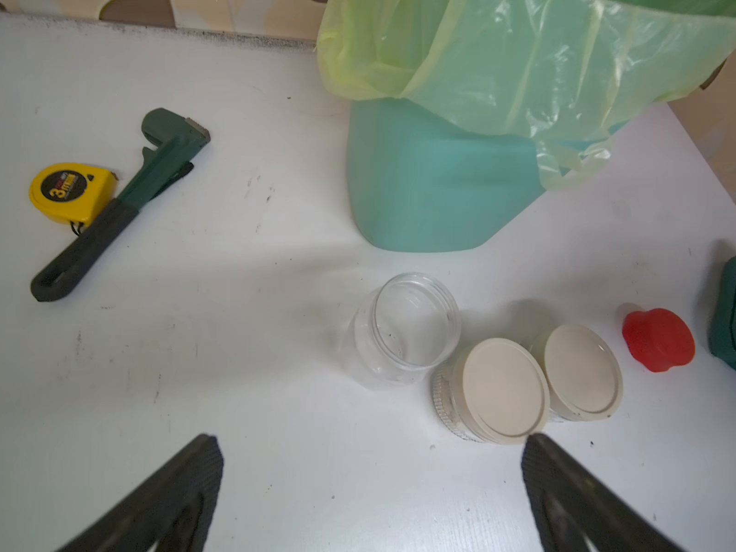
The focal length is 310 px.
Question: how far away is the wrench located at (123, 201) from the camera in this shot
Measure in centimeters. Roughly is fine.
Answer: ~31 cm

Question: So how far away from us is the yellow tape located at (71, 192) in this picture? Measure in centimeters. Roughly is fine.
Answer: ~29 cm

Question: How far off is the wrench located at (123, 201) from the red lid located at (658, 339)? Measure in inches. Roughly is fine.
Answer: ~24 in

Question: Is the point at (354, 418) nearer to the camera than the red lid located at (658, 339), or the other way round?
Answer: the point at (354, 418)

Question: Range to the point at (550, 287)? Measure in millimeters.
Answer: ~387 mm

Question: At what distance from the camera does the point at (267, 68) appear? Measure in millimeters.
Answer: ~437 mm

